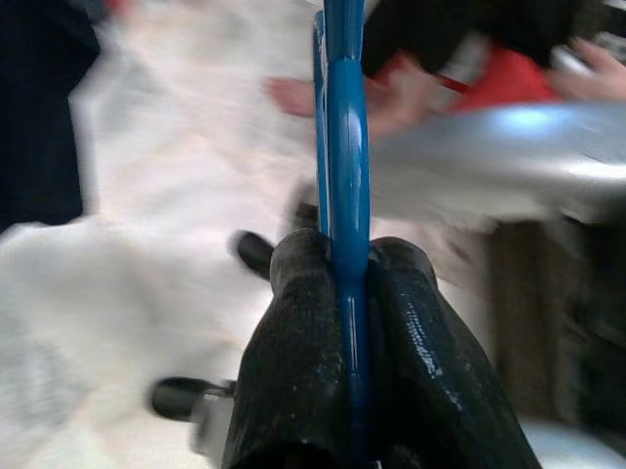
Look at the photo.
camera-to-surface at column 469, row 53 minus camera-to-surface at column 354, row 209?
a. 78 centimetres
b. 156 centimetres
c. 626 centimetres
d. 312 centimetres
a

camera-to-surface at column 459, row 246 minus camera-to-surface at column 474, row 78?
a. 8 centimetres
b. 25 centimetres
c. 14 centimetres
c

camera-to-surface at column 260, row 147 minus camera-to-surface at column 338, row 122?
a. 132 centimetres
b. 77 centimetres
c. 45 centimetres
b

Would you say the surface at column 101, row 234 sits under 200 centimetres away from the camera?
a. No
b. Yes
b

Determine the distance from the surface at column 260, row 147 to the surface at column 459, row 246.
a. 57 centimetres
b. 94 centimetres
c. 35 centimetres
a

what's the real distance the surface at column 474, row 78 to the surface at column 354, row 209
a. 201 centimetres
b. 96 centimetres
b

